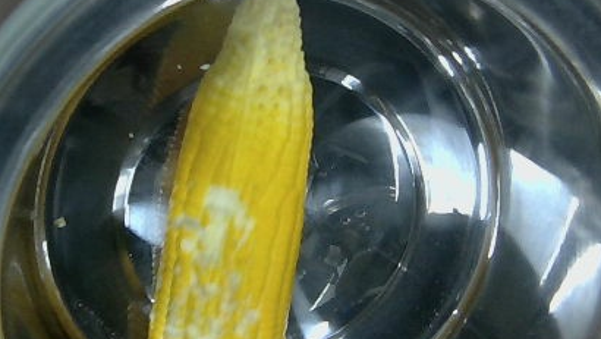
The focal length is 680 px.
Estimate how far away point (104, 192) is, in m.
0.27
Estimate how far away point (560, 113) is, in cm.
23.1
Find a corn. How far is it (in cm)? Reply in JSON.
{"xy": [241, 179], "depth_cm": 23.0}
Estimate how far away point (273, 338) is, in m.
0.25
